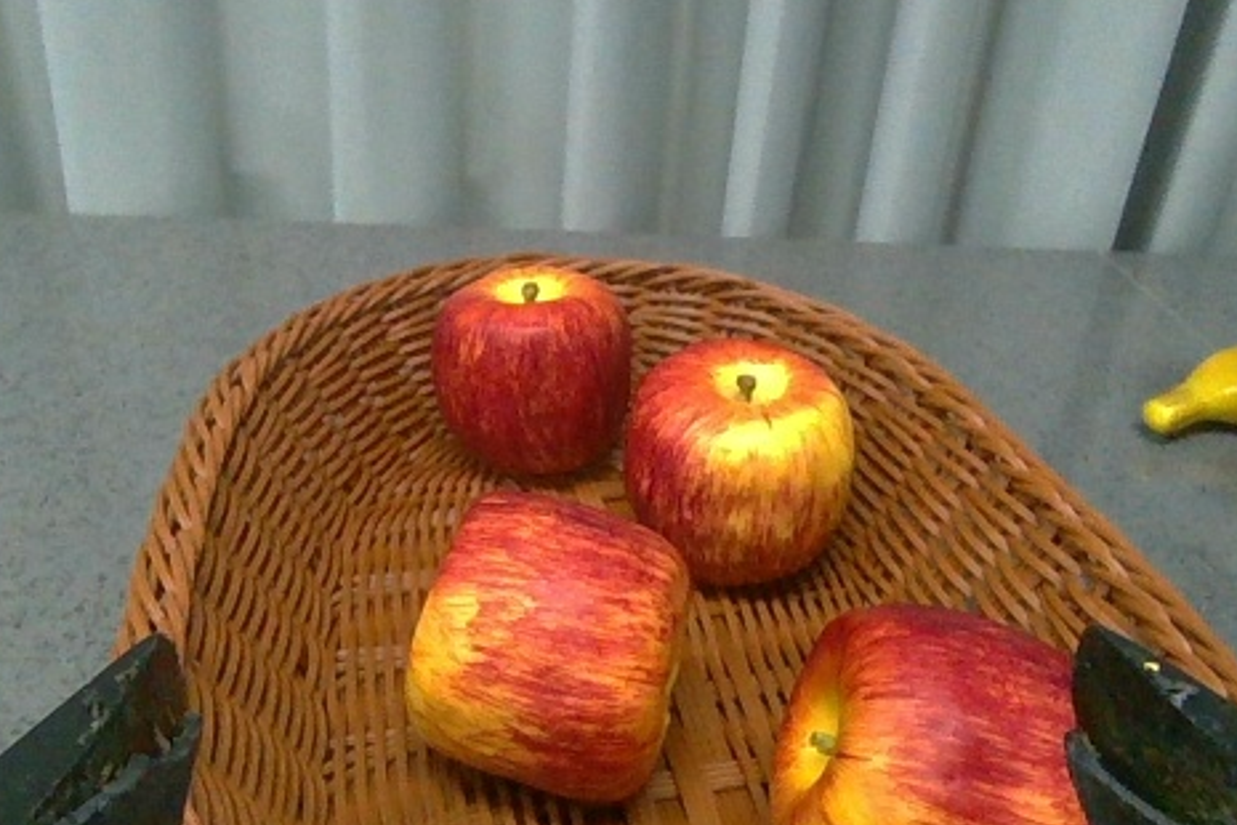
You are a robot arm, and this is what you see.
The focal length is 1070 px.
how wide the yellow-red apple at (740, 440) is, in millimeters? Format: JSON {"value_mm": 66}
How far back from the lens is the banana at (1219, 395), in millimeters? Format: JSON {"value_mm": 441}
Can you tell how far the yellow-red apple at (740, 440) is from the camera, in millimeters? Format: JSON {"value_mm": 298}
